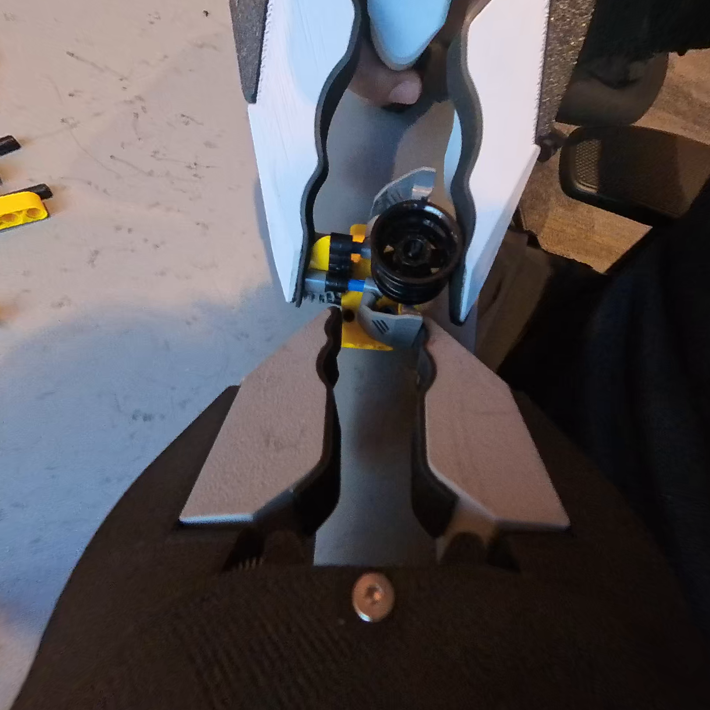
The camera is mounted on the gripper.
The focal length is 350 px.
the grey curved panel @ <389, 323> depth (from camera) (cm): 12
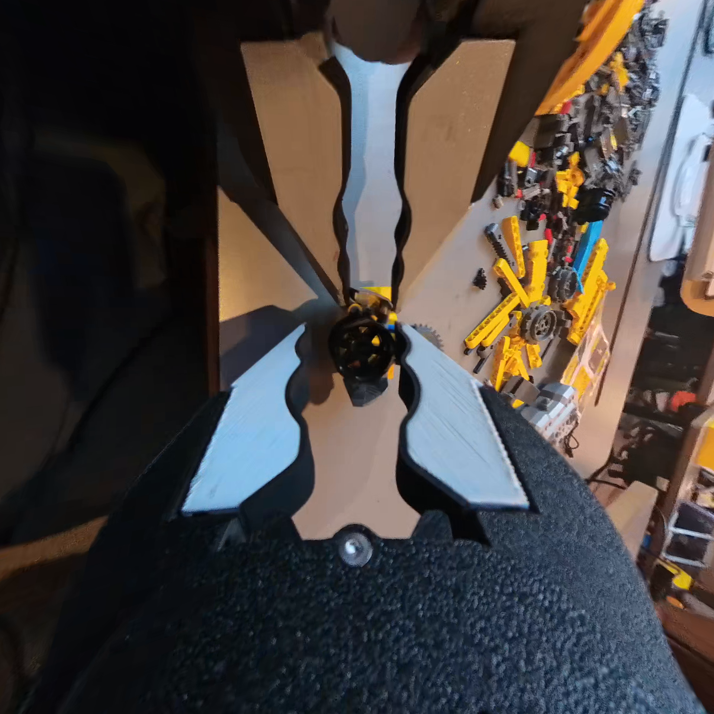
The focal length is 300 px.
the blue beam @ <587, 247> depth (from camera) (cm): 33
